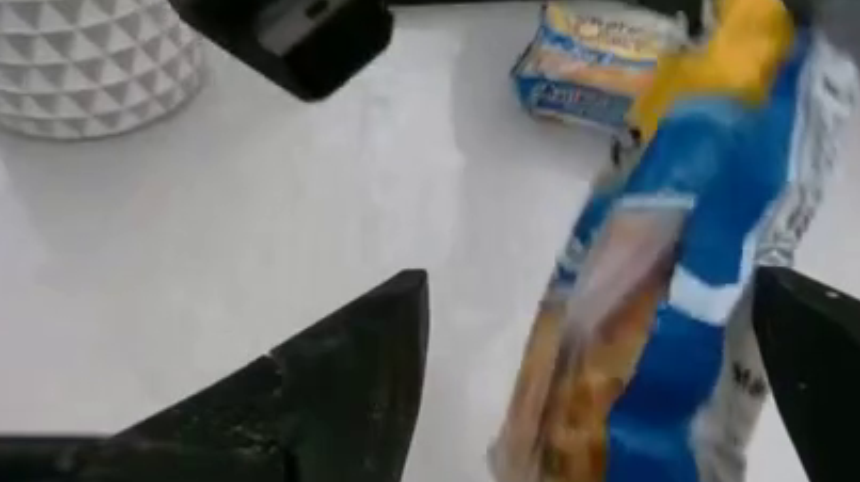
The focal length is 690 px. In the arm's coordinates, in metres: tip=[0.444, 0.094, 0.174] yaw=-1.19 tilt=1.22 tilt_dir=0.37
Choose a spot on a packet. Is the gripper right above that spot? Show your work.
Packet: at (660, 301)
Going straight down, the gripper lands at: (589, 296)
Error right in the picture: about 0.010 m
Error up in the picture: about -0.005 m
Picture right, in the arm's axes = (cos(yaw), sin(yaw)) = (cos(-1.19), sin(-1.19)) = (0.372, -0.928)
Picture up, in the arm's axes = (-sin(yaw), cos(yaw)) = (0.928, 0.372)
Move = error right * picture right + error up * picture up = 0.010 * (0.372, -0.928) + (-0.005) * (0.928, 0.372) = (-0.001, -0.011) m
Goal = tip + move = (0.444, 0.094) + (-0.001, -0.011) = (0.443, 0.083) m
Distance to move = sqrt((-0.001)^2 + (-0.011)^2) = 0.011 m
Lined up (within 0.02 m)? 0.011 < 0.02, so yes
